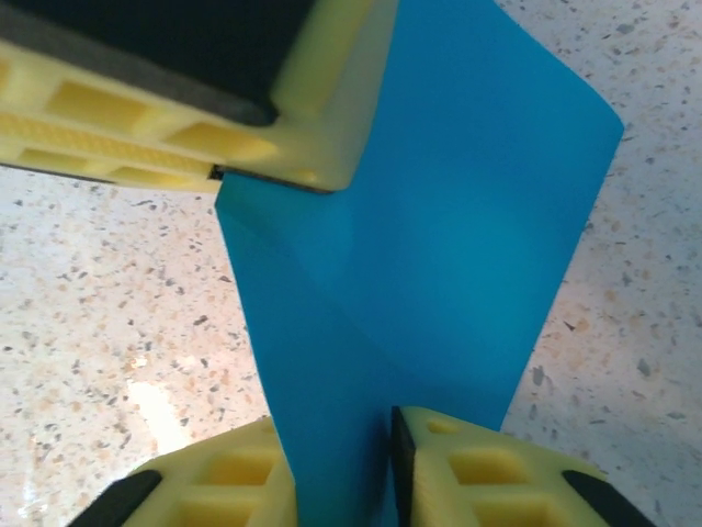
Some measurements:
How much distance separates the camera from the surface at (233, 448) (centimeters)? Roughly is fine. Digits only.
7
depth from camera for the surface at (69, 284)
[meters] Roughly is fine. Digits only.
0.14
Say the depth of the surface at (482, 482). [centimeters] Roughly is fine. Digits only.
7
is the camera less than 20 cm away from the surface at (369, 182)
yes
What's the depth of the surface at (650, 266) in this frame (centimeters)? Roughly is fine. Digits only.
12
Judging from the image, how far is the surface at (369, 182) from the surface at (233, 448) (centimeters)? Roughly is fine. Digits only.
6
